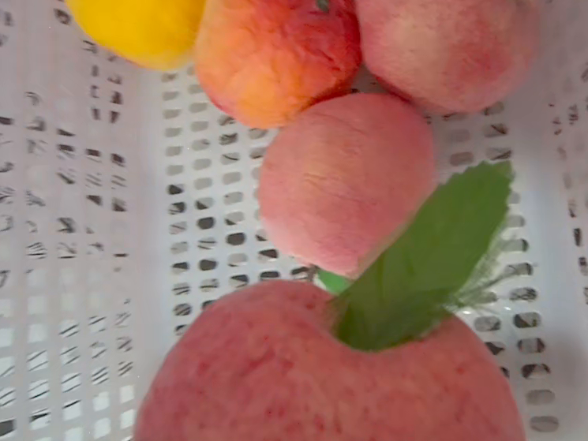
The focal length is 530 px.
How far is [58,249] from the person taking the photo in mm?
235

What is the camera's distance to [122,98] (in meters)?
0.275

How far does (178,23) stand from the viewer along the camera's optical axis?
9.11 inches

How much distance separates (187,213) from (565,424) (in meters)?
0.191

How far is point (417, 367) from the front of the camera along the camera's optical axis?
81 mm

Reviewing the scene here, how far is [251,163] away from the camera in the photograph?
266 mm

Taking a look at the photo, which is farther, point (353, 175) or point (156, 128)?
point (156, 128)

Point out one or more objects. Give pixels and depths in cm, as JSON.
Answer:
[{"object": "peach", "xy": [320, 438], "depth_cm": 7.4}]

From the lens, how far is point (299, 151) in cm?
18.9

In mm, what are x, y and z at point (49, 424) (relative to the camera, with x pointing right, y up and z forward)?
(-96, -74, 222)

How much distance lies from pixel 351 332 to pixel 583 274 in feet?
0.527

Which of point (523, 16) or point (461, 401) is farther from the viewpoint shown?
point (523, 16)

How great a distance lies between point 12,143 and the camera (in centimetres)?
22.2

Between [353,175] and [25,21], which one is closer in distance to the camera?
[353,175]

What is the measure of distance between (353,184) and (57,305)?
5.39 inches

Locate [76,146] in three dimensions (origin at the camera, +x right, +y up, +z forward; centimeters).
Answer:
(-9.9, 3.3, 24.9)

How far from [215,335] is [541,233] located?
17.9 cm

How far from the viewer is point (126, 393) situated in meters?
0.258
